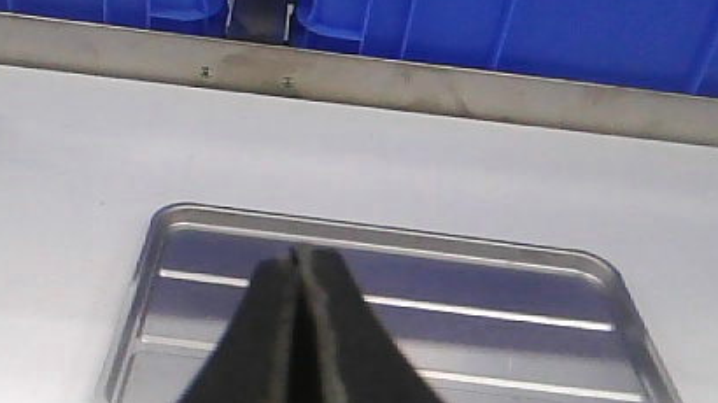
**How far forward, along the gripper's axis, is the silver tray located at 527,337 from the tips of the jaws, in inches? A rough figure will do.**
Approx. 9 in

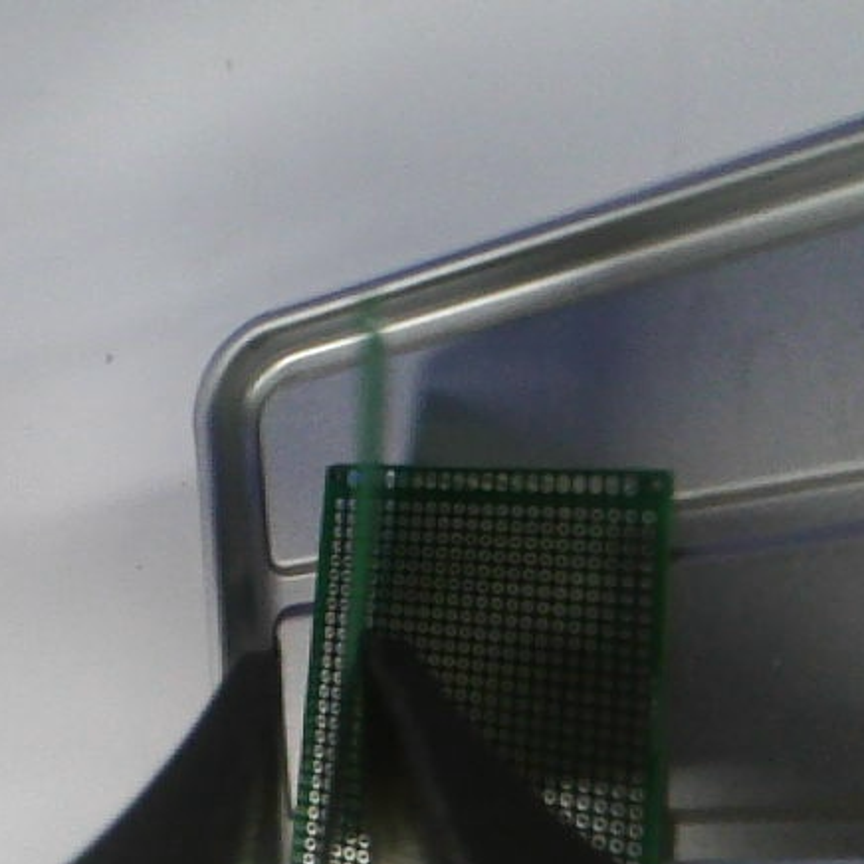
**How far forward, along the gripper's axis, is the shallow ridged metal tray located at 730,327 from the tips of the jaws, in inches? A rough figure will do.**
Approx. 2 in

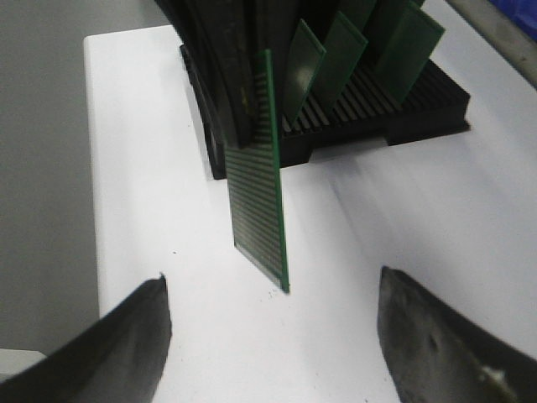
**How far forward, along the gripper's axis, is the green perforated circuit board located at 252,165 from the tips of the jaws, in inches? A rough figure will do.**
Approx. 2 in

